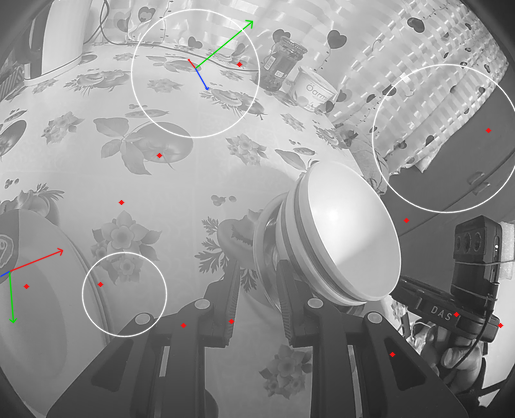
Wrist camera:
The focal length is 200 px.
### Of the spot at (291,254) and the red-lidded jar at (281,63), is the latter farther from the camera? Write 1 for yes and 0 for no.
1

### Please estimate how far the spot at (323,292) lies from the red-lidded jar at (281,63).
Roughly 425 millimetres

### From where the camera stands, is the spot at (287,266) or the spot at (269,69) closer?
The spot at (287,266)

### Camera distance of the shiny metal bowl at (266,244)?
Roughly 142 millimetres

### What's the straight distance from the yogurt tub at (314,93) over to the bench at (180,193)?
Roughly 394 millimetres

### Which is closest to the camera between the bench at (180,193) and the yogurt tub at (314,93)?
The bench

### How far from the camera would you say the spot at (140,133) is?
Roughly 176 millimetres

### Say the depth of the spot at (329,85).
Roughly 405 millimetres

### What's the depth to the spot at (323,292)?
Roughly 107 millimetres

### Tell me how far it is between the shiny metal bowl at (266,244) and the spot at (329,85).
Roughly 478 millimetres

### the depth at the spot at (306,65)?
Roughly 456 millimetres

